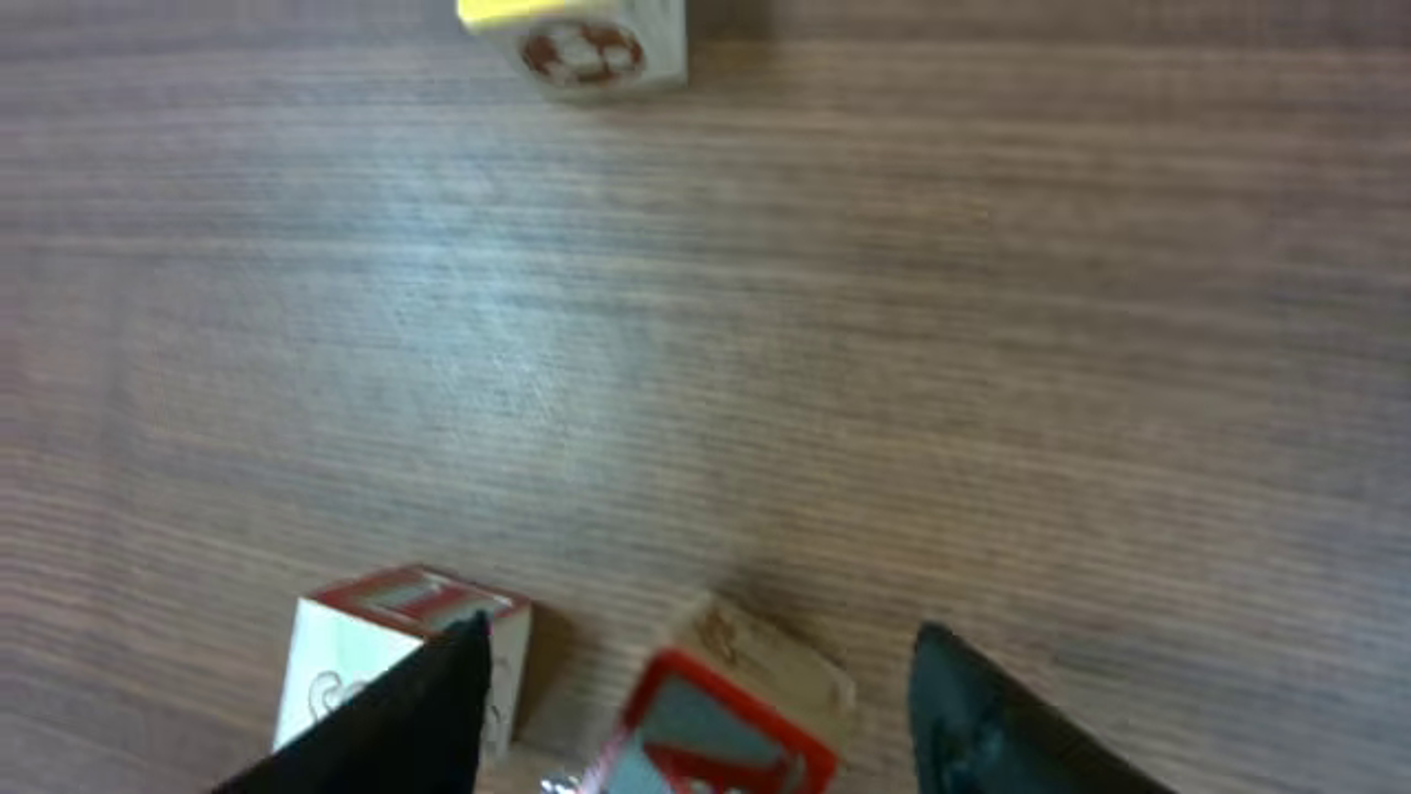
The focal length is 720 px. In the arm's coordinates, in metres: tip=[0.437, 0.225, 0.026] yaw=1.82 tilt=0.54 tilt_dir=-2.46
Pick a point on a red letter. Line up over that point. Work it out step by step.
Red letter: pixel (717, 728)
Going straight down, the gripper lands at: (720, 628)
Offset right in the image: about 0.001 m
Offset up in the image: about -0.012 m
Image right, in the arm's axes = (cos(yaw), sin(yaw)) = (cos(1.82), sin(1.82)) = (-0.247, 0.969)
Image up, in the arm's axes = (-sin(yaw), cos(yaw)) = (-0.969, -0.247)
Move = offset right * image right + offset up * image up = 0.001 * (-0.247, 0.969) + (-0.012) * (-0.969, -0.247) = (0.011, 0.004) m
Target = tip + move = (0.437, 0.225) + (0.011, 0.004) = (0.448, 0.229) m
Distance to move = sqrt(0.011^2 + 0.004^2) = 0.012 m
Lined up before the move (within 0.02 m)? 0.012 < 0.02, so yes
